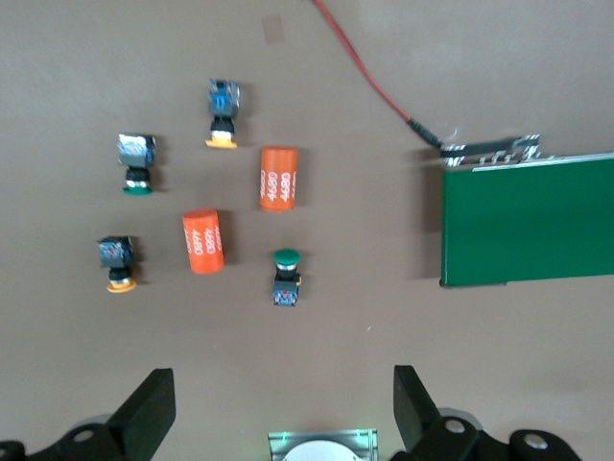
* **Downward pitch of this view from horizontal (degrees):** 70 deg
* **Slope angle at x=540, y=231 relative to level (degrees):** 2 deg
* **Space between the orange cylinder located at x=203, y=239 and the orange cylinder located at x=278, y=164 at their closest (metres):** 0.062 metres
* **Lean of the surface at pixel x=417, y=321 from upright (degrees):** 90 deg
